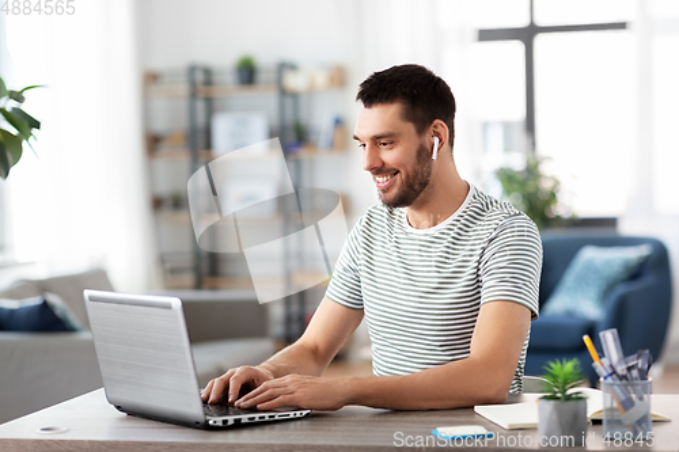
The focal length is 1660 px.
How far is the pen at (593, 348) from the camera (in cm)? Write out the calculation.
Opposite edges: (585, 334), (601, 366)
Physical span parallel to the image plane ≈ 4.7 cm
Span in the image = √((601 − 585)² + (366 − 334)²) = 36 px
Depth = focal length × physical span ÷ span in the image = 1660 × 4.7 ÷ 36 = 216.7 cm
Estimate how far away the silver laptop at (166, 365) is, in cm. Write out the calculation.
Opposite edges: (105, 394), (310, 412)
Physical span parallel to the image plane ≈ 30.0 cm
Span in the image = √((310 − 105)² + (412 − 394)²) = 206 px
Depth = focal length × physical span ÷ span in the image = 1660 × 30.0 ÷ 206 = 241.7 cm
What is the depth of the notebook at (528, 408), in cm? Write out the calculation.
Opposite edges: (474, 408), (670, 420)
Physical span parallel to the image plane ≈ 28.3 cm
Span in the image = √((670 − 474)² + (420 − 408)²) = 196 px
Depth = focal length × physical span ÷ span in the image = 1660 × 28.3 ÷ 196 = 239.7 cm
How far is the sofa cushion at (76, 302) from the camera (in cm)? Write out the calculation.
Opposite edges: (38, 281), (89, 324)
Physical span parallel to the image plane ≈ 27.2 cm
Span in the image = √((89 − 38)² + (324 − 281)²) = 67 px
Depth = focal length × physical span ÷ span in the image = 1660 × 27.2 ÷ 67 = 673.9 cm
